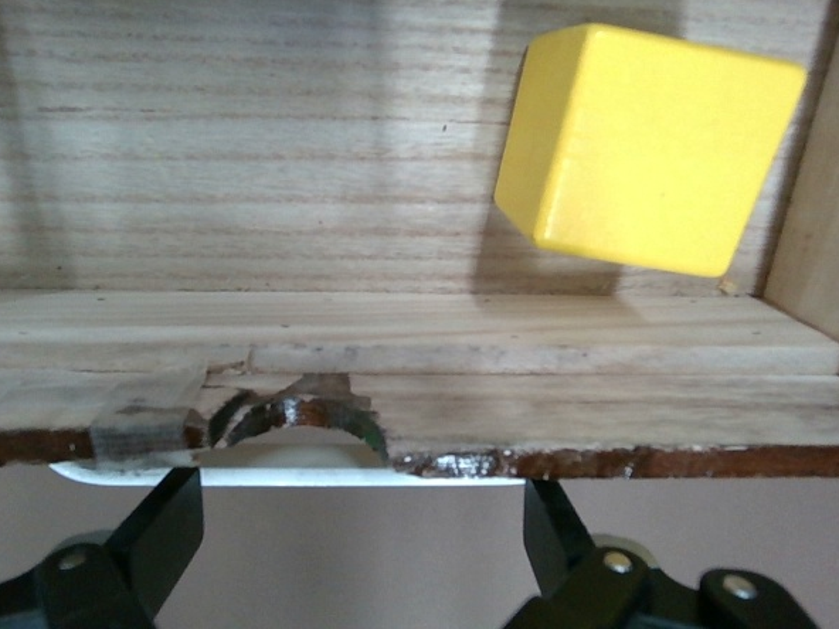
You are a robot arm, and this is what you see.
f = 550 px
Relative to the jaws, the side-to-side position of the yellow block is 6.4 centimeters right.
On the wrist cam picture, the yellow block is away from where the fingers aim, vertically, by 10.0 centimeters up.
